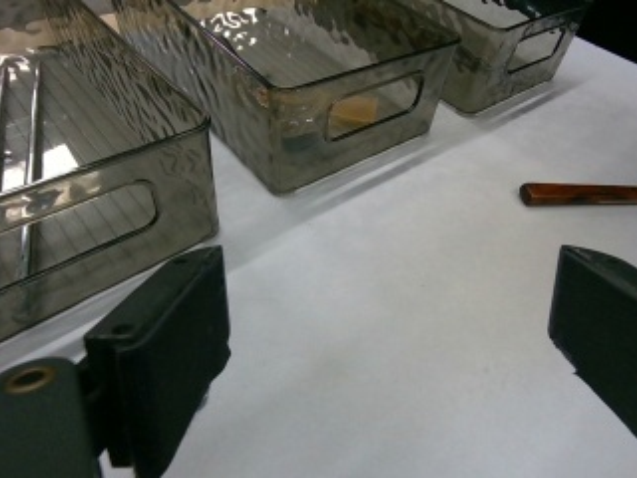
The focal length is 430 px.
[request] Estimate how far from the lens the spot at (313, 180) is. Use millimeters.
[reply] 288 millimeters.
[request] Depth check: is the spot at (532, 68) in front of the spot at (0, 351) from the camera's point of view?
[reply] No.
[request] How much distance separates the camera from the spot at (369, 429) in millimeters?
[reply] 189 millimeters.
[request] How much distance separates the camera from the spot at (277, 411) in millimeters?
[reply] 192 millimeters.
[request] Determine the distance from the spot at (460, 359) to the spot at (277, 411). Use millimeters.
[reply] 93 millimeters.
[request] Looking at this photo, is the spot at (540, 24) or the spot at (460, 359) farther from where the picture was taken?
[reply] The spot at (540, 24).
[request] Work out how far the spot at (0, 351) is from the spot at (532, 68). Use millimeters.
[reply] 432 millimeters.
